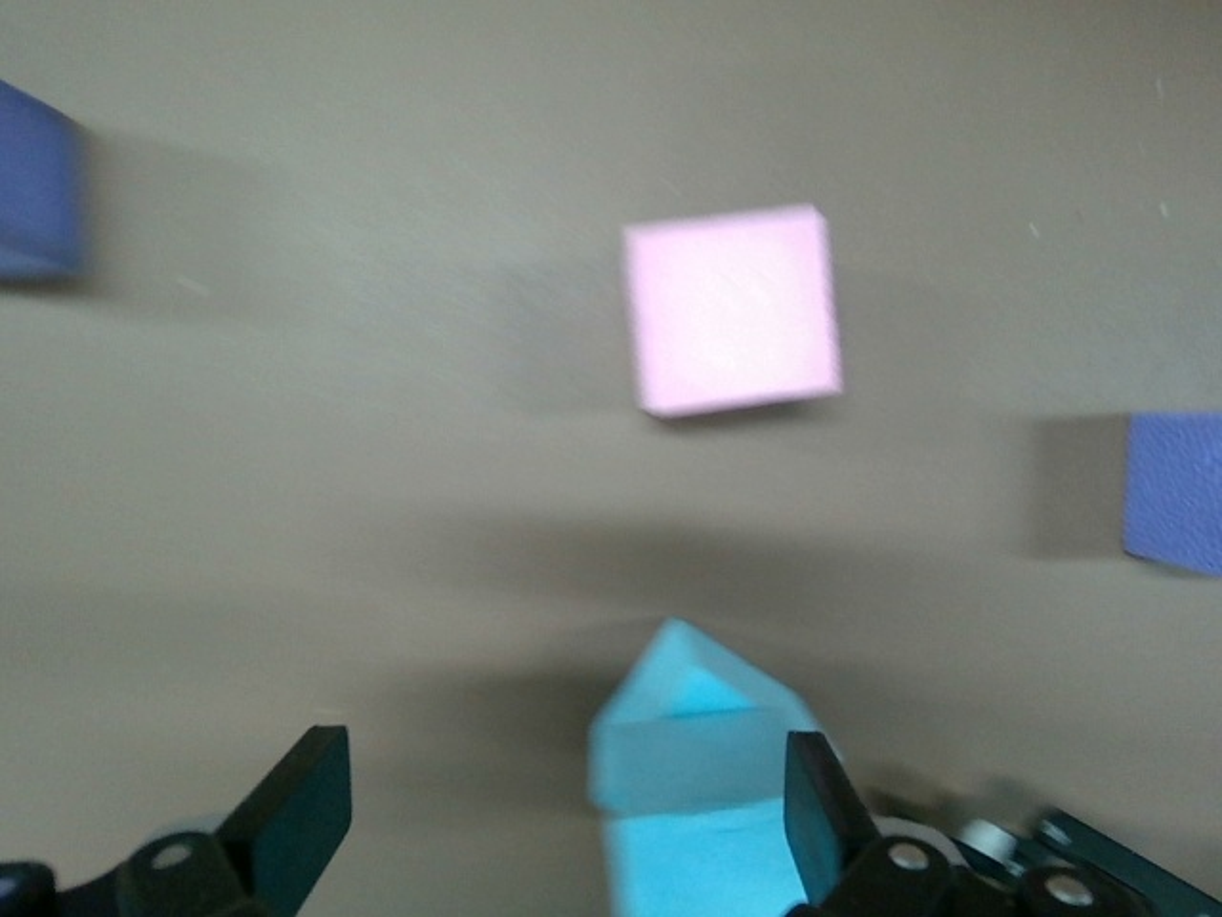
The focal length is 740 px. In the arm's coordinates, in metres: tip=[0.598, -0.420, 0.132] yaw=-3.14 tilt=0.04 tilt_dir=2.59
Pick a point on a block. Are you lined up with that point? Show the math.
Block: at (732, 306)
Spot straight below the gripper: (580, 579)
Offset right in the image ≈ 0.052 m
Offset up in the image ≈ 0.105 m
Image right, in the arm's axes = (cos(yaw), sin(yaw)) = (cos(-3.14), sin(-3.14)) = (-1.000, -0.002)
Image up, in the arm's axes = (-sin(yaw), cos(yaw)) = (0.002, -1.000)
Move = offset right · image right + offset up · image up = 0.052 · (-1.000, -0.002) + 0.105 · (0.002, -1.000) = (-0.052, -0.105) m
Target = tip + move = (0.598, -0.420) + (-0.052, -0.105) = (0.546, -0.525) m
Length of the move = √((-0.052)² + (-0.105)²) = 0.117 m
Lined up (within 0.02 m)? 0.117 ≥ 0.02, so no
